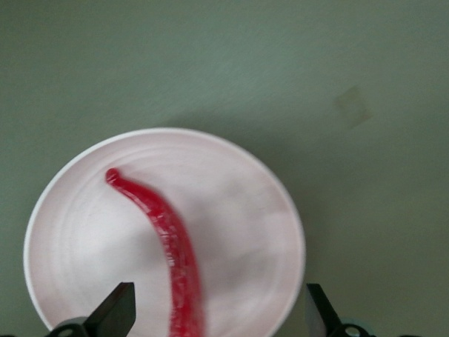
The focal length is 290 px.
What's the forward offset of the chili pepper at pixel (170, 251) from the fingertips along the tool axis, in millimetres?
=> 54 millimetres
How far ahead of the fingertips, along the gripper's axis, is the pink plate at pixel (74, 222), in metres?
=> 0.051 metres
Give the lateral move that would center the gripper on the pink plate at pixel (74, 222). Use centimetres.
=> left: 11.3 centimetres
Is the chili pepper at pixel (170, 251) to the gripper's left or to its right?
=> left
